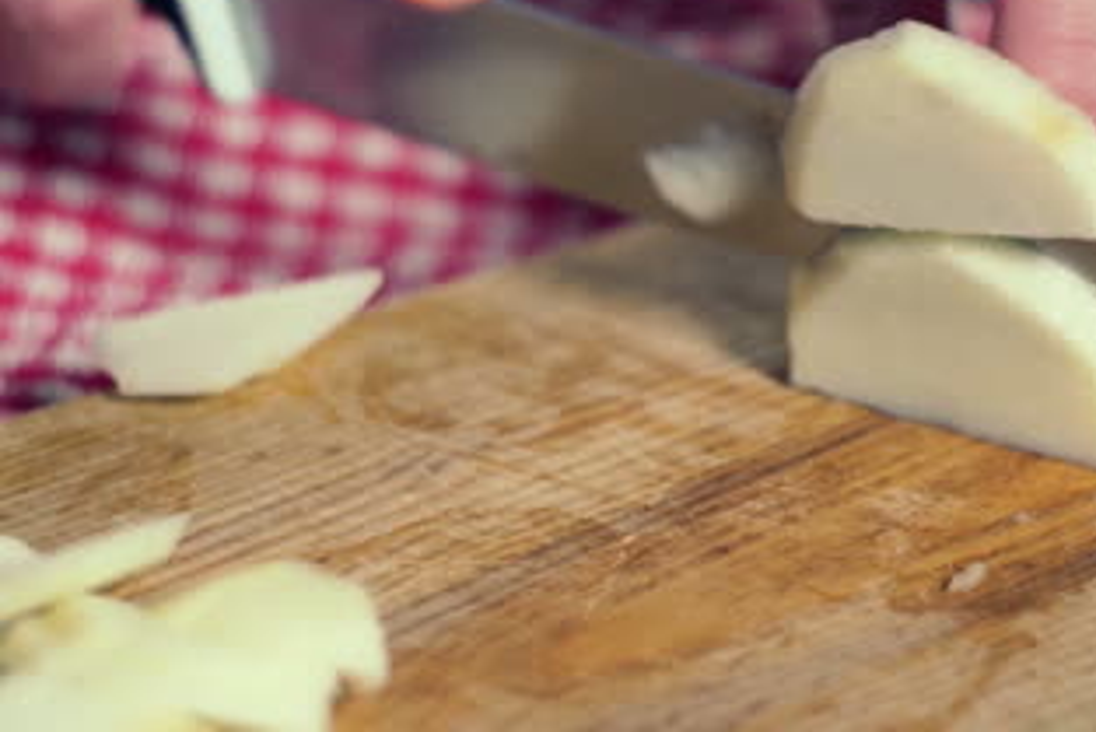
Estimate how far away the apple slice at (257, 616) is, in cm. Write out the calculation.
Edges: (156, 605), (388, 675)
Actual size ≈ 2.7 cm
Size in pixels = √((388 − 156)² + (675 − 605)²) = 242 px
Focal length ≈ 4330 px
Depth = focal length × actual size ÷ size in pixels = 4330 × 2.7 ÷ 242 = 48.3 cm
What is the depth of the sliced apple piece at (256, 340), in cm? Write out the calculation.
Edges: (94, 342), (383, 284)
Actual size ≈ 3.7 cm
Size in pixels = √((383 − 94)² + (342 − 284)²) = 295 px
Depth = focal length × actual size ÷ size in pixels = 4330 × 3.7 ÷ 295 = 54.3 cm
